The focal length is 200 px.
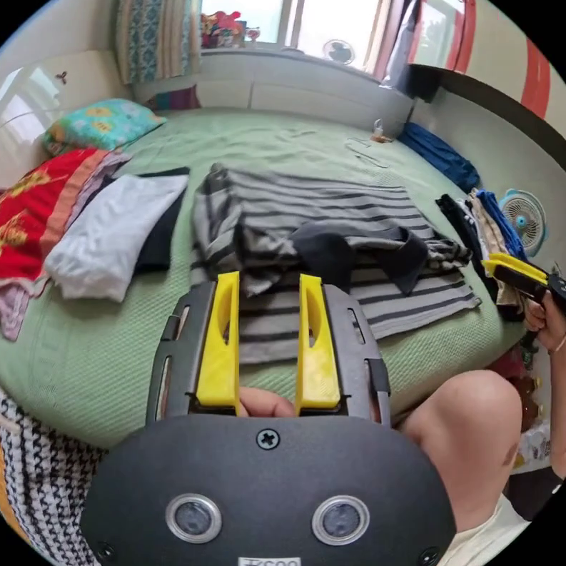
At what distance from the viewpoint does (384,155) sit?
102.7 cm

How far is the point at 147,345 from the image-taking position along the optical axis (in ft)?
0.85

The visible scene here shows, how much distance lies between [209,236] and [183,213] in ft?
0.51

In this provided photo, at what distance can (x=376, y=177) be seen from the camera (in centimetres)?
72.6

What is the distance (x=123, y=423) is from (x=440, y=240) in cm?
83.2

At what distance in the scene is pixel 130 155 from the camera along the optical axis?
0.59 meters

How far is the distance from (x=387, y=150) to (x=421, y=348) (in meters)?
1.42

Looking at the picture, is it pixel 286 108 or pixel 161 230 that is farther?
pixel 286 108

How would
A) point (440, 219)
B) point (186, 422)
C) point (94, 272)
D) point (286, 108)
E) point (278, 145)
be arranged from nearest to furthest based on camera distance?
1. point (186, 422)
2. point (94, 272)
3. point (440, 219)
4. point (278, 145)
5. point (286, 108)

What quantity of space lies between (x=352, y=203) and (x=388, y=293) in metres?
0.30

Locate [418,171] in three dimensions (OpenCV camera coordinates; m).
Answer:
(0.875, -0.709, 1.000)

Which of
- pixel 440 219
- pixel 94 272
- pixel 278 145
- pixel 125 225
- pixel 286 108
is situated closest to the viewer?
pixel 94 272

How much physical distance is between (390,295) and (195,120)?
1.45 meters

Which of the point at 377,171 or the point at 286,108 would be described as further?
the point at 286,108

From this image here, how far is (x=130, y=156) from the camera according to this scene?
0.59 m

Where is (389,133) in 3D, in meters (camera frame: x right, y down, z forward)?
(1.094, -1.499, 1.534)

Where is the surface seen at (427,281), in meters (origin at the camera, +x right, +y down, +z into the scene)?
(0.362, -0.005, 0.426)

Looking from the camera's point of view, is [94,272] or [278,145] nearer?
[94,272]

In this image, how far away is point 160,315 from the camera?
289mm

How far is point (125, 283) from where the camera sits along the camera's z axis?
0.28 metres

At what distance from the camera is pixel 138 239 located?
0.30m

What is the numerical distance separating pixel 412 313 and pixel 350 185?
0.46 metres

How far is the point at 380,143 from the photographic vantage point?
1.23 metres
